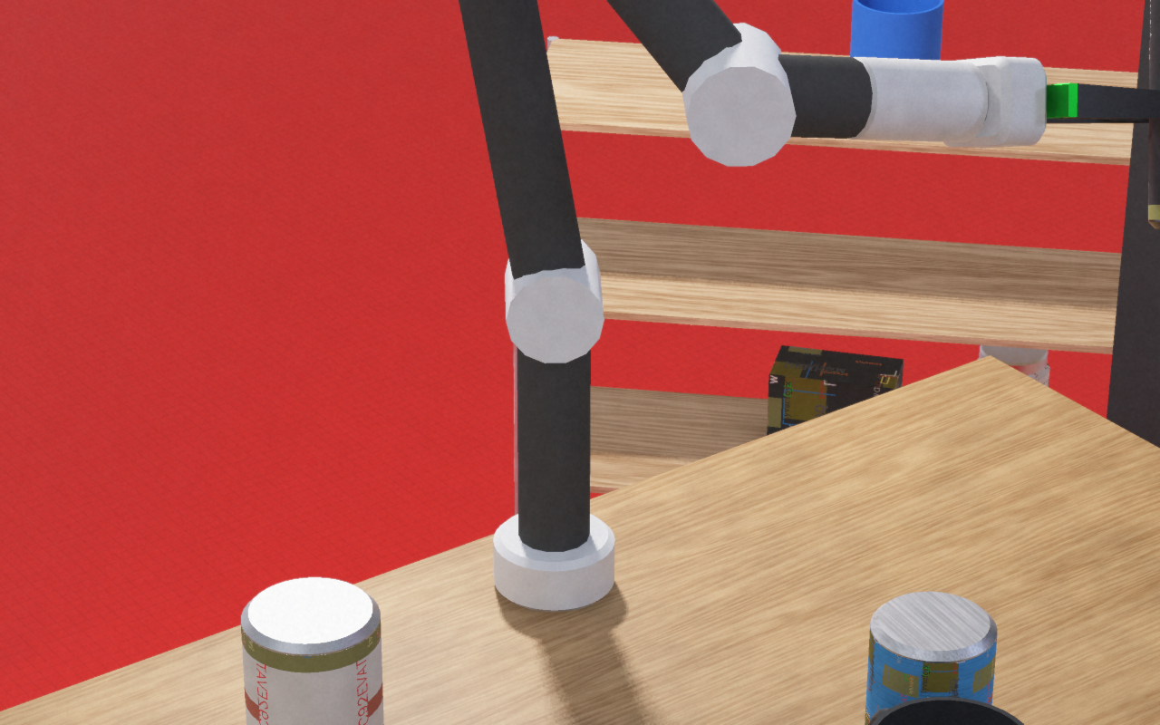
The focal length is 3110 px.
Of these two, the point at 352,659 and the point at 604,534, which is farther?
the point at 604,534

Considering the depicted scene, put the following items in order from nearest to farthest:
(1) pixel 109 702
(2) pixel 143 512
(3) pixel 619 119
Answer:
(1) pixel 109 702 < (3) pixel 619 119 < (2) pixel 143 512

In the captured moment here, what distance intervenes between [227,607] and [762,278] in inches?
35.05

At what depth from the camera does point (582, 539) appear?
6.082 ft

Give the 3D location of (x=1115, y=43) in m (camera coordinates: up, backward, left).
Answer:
(0.530, -5.167, -0.890)

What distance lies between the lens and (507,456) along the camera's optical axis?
3912 mm

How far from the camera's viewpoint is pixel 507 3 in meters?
1.688

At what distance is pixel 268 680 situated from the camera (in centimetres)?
163.2

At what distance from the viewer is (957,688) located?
1600 mm

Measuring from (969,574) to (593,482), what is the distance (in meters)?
1.188

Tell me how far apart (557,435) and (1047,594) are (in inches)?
12.45

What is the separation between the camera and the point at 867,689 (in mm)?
1635

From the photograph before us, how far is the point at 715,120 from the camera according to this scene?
5.177ft

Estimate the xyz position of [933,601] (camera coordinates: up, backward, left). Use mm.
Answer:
(-126, -1635, -186)

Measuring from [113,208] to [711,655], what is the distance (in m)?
2.891

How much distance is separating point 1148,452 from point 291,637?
0.667 metres

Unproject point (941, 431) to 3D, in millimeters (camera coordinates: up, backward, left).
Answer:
(-46, -2054, -239)

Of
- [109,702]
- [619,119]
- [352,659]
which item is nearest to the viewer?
[352,659]

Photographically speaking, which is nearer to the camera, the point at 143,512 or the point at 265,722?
the point at 265,722

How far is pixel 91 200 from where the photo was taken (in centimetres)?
459.7

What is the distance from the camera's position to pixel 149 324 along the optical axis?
13.896ft

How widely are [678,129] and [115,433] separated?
1.325 metres

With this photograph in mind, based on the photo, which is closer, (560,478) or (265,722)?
(265,722)
